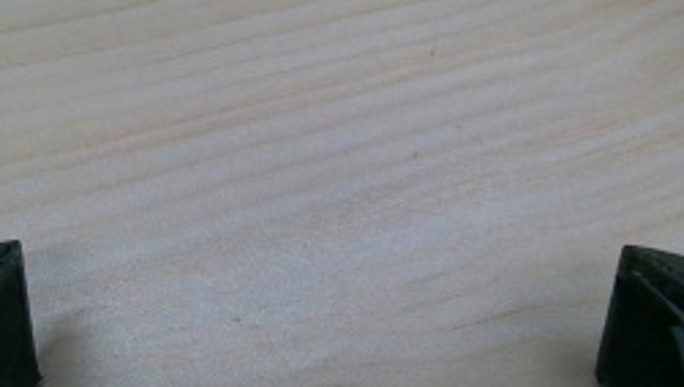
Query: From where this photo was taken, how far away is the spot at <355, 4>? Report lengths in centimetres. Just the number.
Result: 14.6
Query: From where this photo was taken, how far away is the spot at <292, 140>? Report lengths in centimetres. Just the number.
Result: 12.5
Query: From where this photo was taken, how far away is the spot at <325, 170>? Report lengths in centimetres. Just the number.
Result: 12.3
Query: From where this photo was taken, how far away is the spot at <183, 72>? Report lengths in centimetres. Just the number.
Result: 13.1
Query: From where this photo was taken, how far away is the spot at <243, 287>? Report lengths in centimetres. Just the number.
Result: 10.9
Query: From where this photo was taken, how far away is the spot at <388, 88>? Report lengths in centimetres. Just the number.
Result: 13.5
